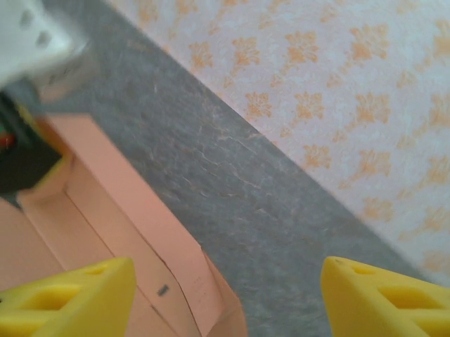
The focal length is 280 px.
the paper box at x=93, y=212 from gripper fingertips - 0.21 m
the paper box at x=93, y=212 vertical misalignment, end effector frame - 0.08 m down
